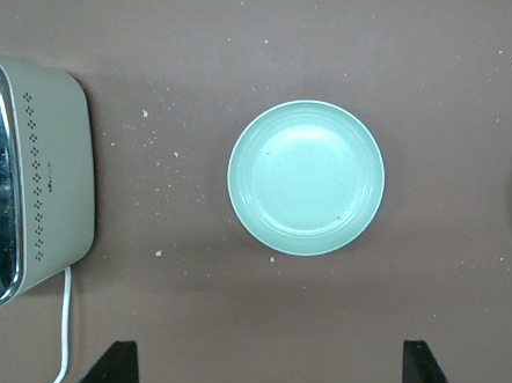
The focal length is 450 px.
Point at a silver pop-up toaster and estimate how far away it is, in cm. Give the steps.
Position in the image: (24, 111)
Endpoints: (10, 59), (10, 299)
Size in pixels = 299 - 59 = 240 px
Actual size ≈ 22.8 cm
Depth = focal length · actual size / size in pixels = 450 · 22.8 / 240 = 42.8 cm
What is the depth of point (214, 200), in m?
0.59
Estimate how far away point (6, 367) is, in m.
0.61
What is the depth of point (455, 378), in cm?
62.2
